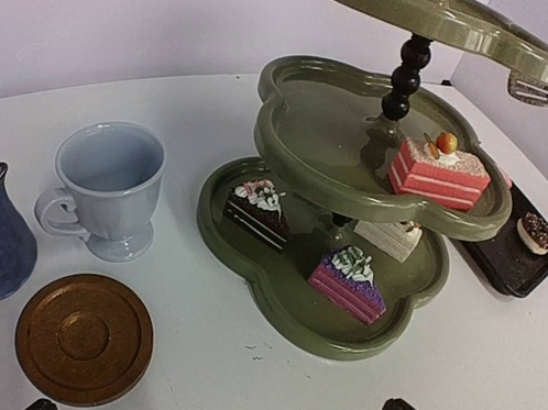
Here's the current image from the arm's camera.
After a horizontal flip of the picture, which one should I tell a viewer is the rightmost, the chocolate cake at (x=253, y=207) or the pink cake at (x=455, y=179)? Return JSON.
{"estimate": "the chocolate cake"}

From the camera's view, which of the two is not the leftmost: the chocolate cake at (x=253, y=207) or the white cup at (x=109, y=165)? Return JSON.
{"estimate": "the chocolate cake"}

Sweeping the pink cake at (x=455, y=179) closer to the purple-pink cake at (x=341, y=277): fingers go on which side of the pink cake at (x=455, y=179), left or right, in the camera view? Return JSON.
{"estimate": "right"}

